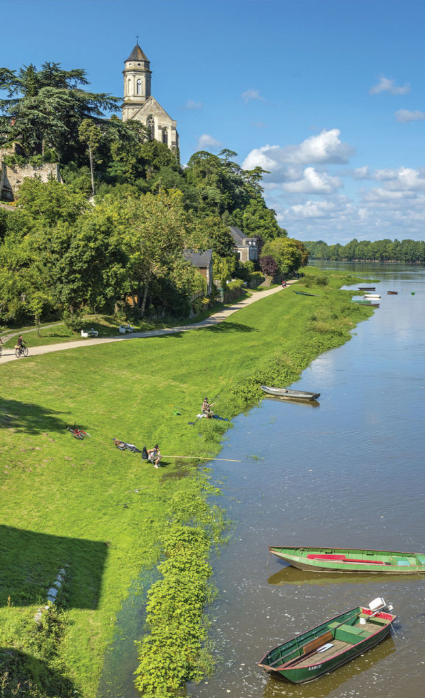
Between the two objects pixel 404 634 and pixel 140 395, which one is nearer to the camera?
pixel 404 634

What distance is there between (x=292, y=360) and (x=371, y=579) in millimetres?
36776

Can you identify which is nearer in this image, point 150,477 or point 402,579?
point 402,579

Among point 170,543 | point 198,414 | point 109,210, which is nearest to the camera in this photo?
point 170,543

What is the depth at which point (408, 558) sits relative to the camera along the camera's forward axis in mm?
22688

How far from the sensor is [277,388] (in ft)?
160

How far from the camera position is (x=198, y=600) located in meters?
20.0

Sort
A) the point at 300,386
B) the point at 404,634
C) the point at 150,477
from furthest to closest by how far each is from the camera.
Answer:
1. the point at 300,386
2. the point at 150,477
3. the point at 404,634

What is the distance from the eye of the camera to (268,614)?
1998 centimetres

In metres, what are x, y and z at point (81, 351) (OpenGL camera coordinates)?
(-10.70, -0.19, -48.72)

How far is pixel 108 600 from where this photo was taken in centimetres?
1969

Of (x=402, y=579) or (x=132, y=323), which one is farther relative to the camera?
(x=132, y=323)

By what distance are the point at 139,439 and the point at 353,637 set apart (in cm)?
1918

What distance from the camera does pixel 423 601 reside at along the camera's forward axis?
21094 millimetres

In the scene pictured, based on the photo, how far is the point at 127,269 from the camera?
186 feet

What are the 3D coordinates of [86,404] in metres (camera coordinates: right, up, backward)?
(-8.00, -3.54, -38.00)

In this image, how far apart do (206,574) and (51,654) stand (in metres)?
6.69

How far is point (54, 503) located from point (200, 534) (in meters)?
6.21

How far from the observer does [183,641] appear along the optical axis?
1792 centimetres

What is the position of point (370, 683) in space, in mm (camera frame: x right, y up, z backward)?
(4577, -9719, -17328)

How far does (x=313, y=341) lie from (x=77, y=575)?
52.8 m

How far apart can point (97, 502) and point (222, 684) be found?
11040 mm

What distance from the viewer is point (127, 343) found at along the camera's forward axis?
178ft
